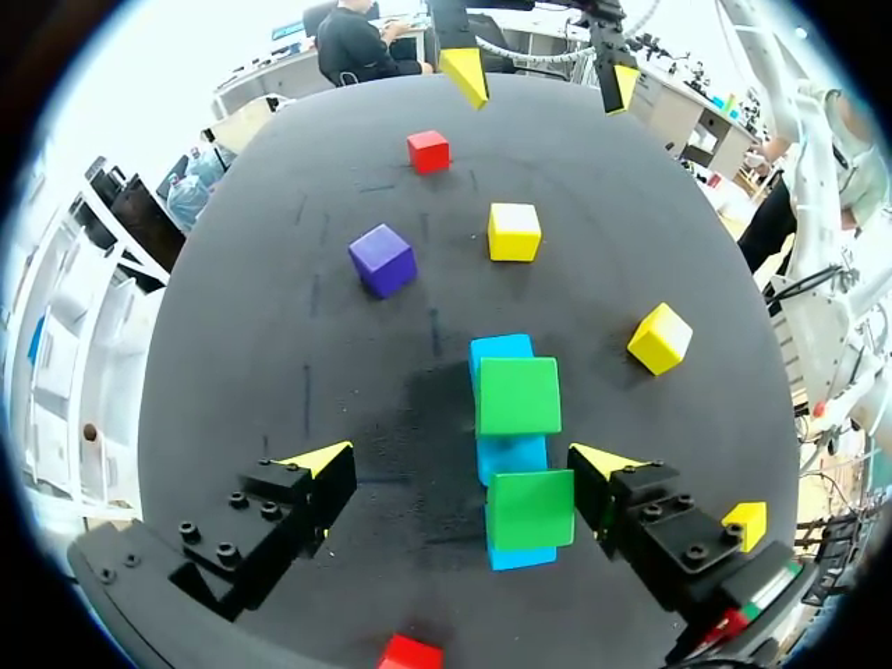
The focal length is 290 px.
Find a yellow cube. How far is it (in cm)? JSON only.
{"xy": [661, 340], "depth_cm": 14.8}
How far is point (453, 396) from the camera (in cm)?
16.5
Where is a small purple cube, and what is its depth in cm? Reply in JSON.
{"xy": [382, 257], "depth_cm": 16.5}
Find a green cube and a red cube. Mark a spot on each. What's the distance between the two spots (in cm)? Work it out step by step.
Green cube: pixel (519, 396), depth ≈ 10.6 cm
Red cube: pixel (428, 147), depth ≈ 21.7 cm
Gap in the image plane ≈ 19.7 cm
Depth gap = 21.7 - 10.6 = 11.1 cm
Distance = √(gap in the image plane² + depth gap²) = √(19.7² + 11.1²) = 22.6 cm
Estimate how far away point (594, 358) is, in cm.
17.5
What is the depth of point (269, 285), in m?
0.195
